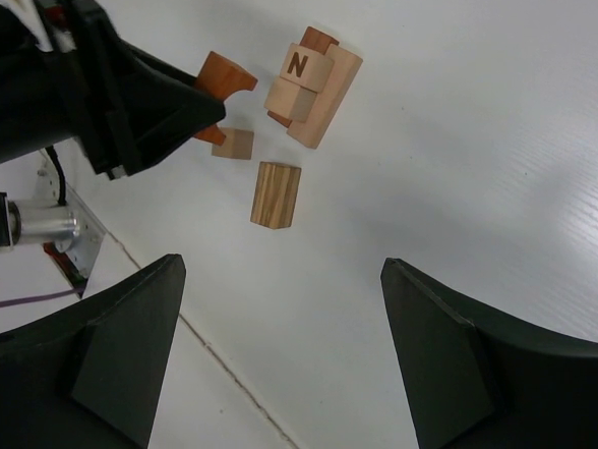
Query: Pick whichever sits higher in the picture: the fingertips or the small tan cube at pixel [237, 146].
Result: the small tan cube at pixel [237, 146]
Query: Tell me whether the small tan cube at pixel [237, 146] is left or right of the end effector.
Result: left
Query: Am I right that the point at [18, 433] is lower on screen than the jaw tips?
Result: yes
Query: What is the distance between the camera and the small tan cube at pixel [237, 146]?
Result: 40.0 cm
